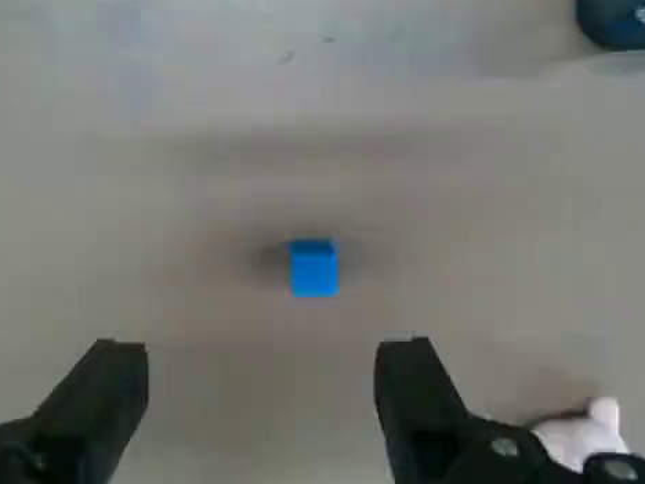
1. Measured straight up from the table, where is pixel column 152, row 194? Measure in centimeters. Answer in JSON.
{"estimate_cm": 0.0}
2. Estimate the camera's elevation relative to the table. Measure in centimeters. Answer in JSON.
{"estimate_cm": 43.1}
